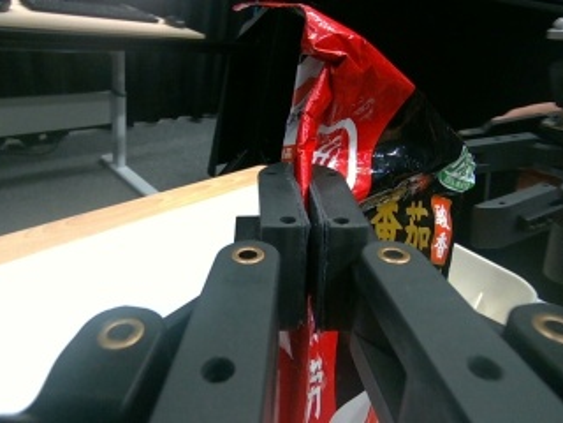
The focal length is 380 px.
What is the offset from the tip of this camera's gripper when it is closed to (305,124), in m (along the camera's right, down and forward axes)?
(0.005, -0.021, 0.002)

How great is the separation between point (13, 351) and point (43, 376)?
3.6cm

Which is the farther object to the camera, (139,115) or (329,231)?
(139,115)

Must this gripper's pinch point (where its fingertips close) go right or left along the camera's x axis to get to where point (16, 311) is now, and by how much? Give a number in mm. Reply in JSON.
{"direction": "left", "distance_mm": 235}

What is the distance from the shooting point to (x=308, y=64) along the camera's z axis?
111 mm

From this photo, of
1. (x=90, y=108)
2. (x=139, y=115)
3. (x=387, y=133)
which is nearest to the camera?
(x=387, y=133)

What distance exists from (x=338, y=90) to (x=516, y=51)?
1009mm

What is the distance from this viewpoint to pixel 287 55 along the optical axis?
1.413 m

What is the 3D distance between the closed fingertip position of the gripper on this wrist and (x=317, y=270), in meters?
0.028

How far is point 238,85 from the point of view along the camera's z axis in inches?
58.75

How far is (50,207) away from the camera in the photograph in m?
1.555

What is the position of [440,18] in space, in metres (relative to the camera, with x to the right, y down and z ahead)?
(0.426, -0.516, 1.027)

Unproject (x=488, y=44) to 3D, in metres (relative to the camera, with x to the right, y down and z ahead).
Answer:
(0.508, -0.409, 0.944)

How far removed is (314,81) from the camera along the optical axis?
112mm

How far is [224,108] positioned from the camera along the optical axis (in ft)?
5.021

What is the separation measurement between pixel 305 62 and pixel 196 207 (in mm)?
442

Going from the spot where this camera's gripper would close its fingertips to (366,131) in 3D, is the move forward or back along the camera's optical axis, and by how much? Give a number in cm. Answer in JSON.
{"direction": "forward", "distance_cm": 2.1}

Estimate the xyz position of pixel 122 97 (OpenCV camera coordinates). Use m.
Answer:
(-0.717, -0.511, 1.698)

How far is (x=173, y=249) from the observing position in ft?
1.458

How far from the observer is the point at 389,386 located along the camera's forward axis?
0.073m

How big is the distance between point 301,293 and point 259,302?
1.00 inches

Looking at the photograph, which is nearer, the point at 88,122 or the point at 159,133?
the point at 88,122

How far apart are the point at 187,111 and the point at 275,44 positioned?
1.418 metres

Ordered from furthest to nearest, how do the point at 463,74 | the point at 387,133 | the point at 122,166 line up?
the point at 122,166, the point at 463,74, the point at 387,133

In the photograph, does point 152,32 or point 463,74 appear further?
point 152,32

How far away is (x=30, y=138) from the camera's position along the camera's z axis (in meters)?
1.949

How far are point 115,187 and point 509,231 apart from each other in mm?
1835
